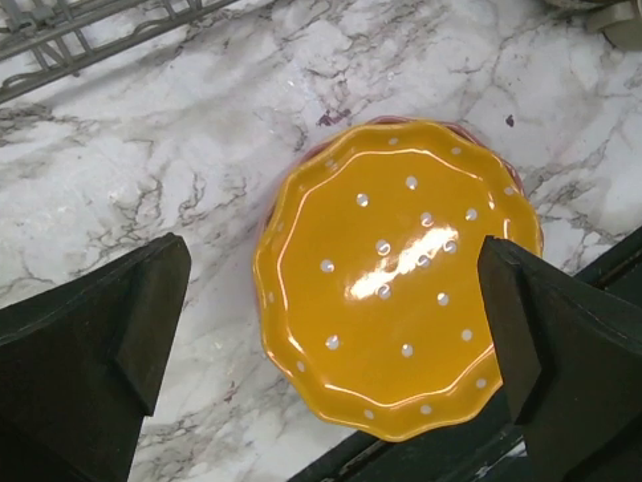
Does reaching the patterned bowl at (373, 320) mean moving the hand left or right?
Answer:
Looks like right.
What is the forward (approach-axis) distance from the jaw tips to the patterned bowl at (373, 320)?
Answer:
Approximately 6.4 cm.
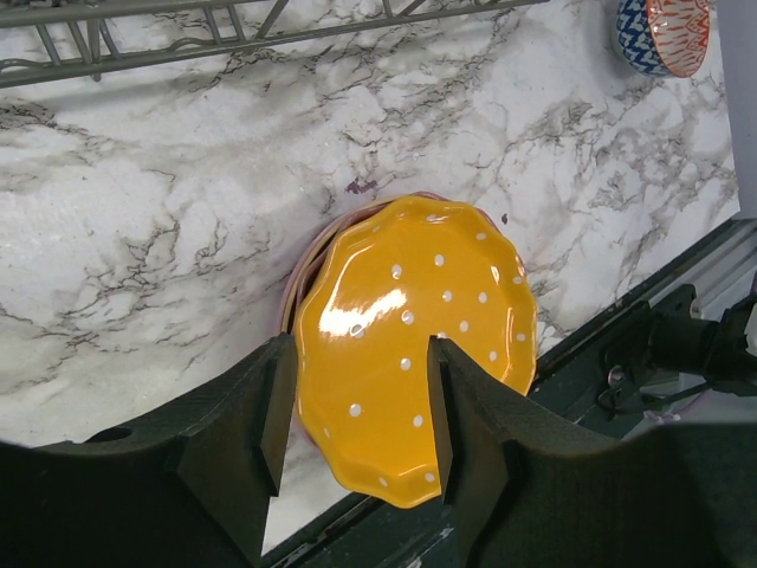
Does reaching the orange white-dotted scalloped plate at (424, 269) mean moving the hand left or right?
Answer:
Looks like right.
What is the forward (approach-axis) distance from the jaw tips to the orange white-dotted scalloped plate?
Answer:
Approximately 12.7 cm.
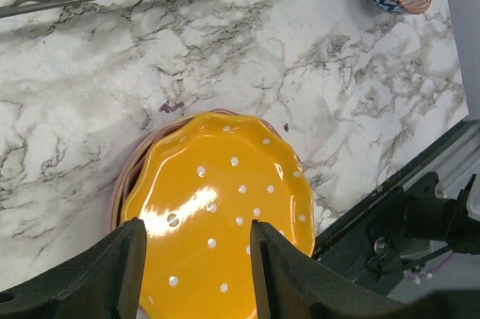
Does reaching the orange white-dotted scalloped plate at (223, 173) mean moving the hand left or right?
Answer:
Looks like right.
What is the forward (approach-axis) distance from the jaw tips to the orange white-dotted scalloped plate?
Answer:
Approximately 12.7 cm.
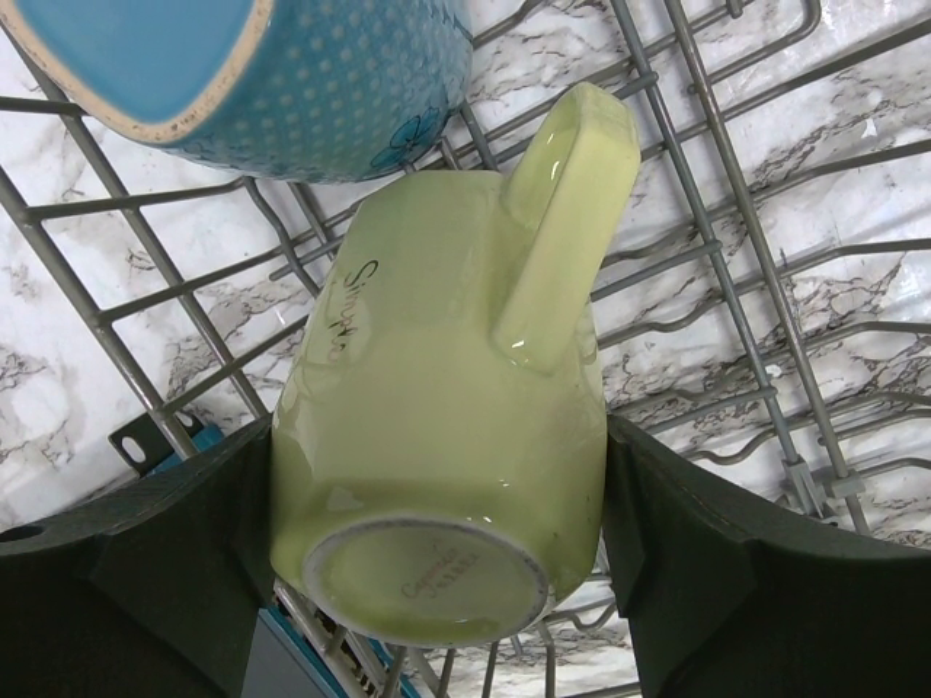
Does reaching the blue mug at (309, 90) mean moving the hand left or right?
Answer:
Looks like left.
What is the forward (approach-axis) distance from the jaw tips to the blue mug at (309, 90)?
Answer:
Approximately 2.8 cm.
